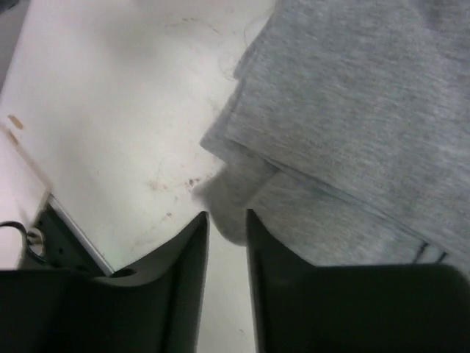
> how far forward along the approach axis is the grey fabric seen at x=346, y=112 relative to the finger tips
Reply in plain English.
Measured along the approach axis, the fingertips are short of the grey fabric seen at x=346, y=112 by 3.9 cm.
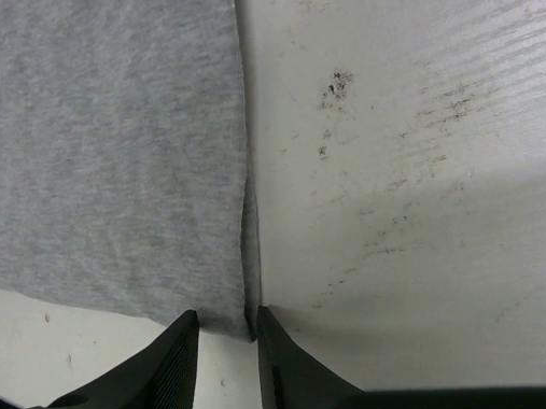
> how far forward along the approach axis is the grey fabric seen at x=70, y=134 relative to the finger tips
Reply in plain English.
Measured along the approach axis, the fingertips are short of the grey fabric seen at x=70, y=134 by 8.4 cm.
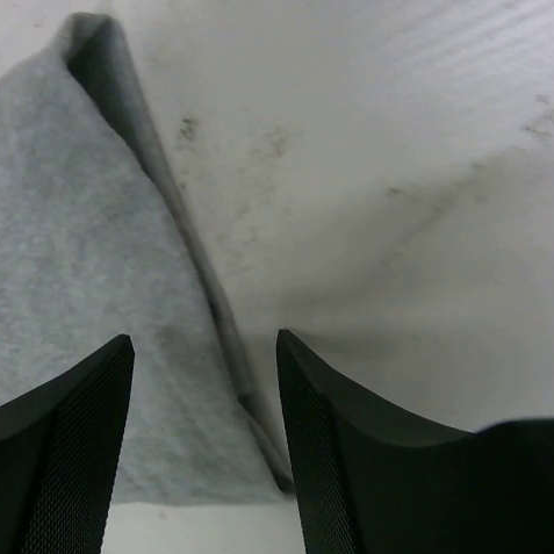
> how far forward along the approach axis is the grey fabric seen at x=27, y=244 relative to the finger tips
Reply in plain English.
Measured along the approach axis, the fingertips are short of the grey fabric seen at x=27, y=244 by 6.4 cm.
